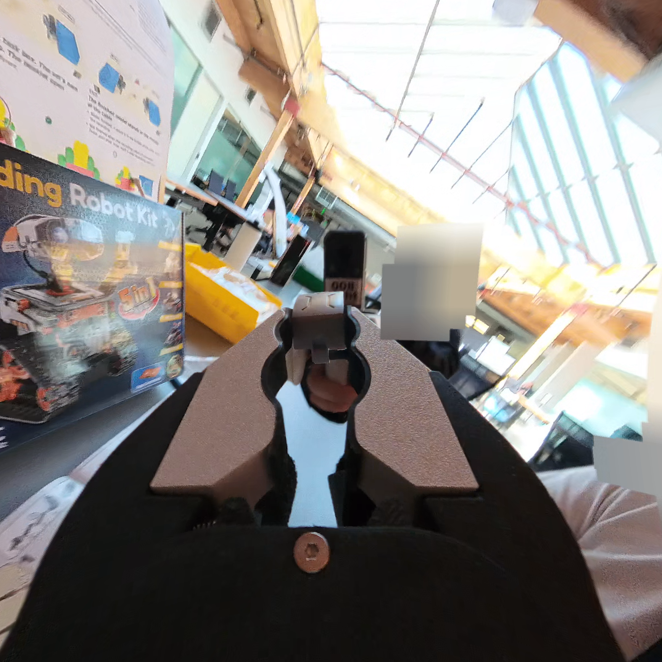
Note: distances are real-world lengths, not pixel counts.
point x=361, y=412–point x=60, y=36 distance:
45.1cm.
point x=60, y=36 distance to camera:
29.1cm.
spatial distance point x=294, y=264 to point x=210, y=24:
601.1cm.
